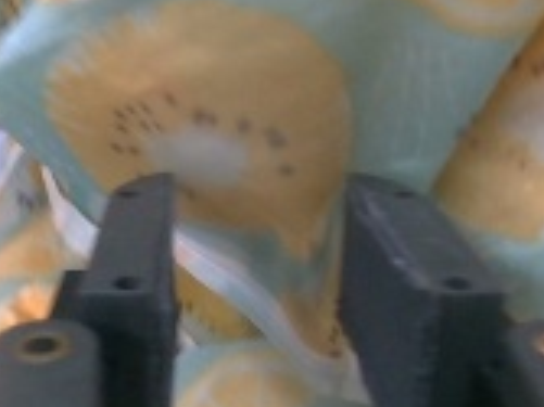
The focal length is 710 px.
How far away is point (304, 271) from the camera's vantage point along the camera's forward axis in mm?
127

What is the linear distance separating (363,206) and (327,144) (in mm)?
14

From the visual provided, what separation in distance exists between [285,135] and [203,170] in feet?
0.054

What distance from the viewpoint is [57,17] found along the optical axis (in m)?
0.117

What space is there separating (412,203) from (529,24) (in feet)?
0.094

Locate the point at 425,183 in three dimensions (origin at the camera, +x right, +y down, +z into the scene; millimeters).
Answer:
(23, -3, 112)

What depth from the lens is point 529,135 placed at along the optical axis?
0.352 ft

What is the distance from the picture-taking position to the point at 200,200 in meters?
0.124

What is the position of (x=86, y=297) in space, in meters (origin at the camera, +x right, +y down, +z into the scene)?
(-0.021, 0.010, 0.076)

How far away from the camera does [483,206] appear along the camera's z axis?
108mm

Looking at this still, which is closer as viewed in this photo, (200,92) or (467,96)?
(467,96)

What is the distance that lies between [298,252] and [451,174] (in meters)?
0.031

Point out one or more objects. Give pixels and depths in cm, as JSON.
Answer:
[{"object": "cloth", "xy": [490, 43], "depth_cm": 10.1}]

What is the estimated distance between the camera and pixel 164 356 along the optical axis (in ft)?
0.262

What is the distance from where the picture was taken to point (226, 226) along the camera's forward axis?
127mm

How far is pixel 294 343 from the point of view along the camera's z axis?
0.126m

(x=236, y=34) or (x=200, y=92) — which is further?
(x=200, y=92)
